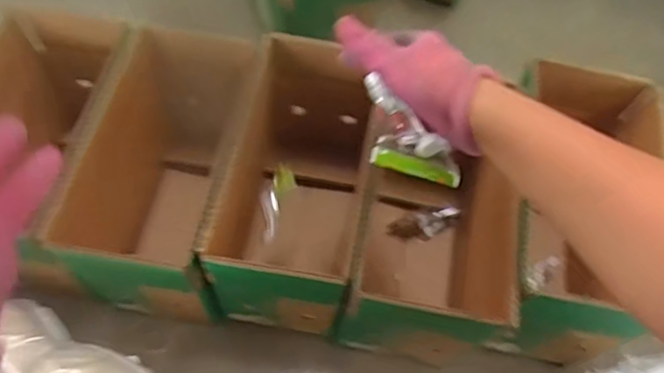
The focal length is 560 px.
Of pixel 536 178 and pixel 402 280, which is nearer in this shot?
pixel 536 178

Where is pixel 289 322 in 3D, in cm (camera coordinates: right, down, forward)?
(-4.8, 15.5, 63.4)

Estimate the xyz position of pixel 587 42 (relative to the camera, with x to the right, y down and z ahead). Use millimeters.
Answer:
(437, -247, 953)

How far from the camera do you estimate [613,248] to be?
0.304 meters

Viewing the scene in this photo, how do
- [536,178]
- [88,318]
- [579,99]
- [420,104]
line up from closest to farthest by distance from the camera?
[536,178] → [420,104] → [579,99] → [88,318]

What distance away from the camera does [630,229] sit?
294 millimetres

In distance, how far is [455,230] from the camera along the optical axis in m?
0.744

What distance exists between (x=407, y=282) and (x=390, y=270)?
0.027 m

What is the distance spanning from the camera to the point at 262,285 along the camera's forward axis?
0.529 metres

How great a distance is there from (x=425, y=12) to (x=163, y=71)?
45.7 cm

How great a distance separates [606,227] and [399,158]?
6.44 inches

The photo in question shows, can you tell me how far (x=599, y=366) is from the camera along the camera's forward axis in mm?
643

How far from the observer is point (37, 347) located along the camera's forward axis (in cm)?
56.2

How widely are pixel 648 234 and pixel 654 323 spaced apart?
0.050 m

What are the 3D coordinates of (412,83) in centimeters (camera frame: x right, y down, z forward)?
(5.7, -7.3, 39.6)

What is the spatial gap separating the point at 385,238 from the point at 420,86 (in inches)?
14.66

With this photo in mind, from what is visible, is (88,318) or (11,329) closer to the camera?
(11,329)

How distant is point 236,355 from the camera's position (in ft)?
2.229

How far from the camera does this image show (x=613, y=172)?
303 mm

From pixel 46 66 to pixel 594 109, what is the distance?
678 mm

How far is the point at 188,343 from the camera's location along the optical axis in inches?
27.29

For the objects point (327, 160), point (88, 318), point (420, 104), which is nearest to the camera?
point (420, 104)

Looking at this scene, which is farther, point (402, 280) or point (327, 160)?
point (327, 160)
